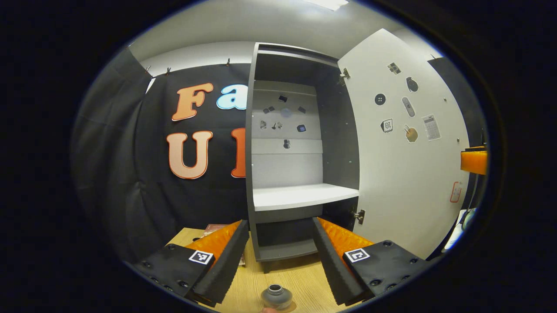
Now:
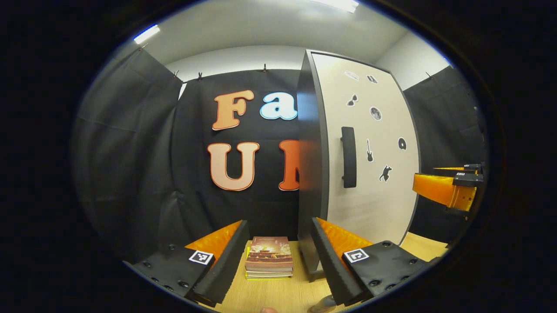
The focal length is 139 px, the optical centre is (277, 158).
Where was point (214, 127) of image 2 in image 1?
[173, 118]
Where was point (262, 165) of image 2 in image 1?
[215, 153]
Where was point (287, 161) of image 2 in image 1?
[238, 148]
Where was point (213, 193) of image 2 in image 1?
[173, 183]
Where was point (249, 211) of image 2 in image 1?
[205, 199]
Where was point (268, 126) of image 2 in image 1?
[223, 116]
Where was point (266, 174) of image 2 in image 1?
[219, 161]
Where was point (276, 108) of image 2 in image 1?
[232, 99]
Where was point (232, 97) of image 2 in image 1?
[193, 89]
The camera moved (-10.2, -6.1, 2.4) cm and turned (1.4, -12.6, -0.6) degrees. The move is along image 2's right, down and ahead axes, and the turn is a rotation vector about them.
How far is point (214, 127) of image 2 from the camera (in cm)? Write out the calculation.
Match in image 1: (173, 118)
Lens distortion: too large to triangulate
Depth by eye ≈ 80.1 cm
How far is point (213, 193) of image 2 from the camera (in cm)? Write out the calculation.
Match in image 1: (173, 183)
Lens distortion: too large to triangulate
Depth by eye ≈ 77.2 cm
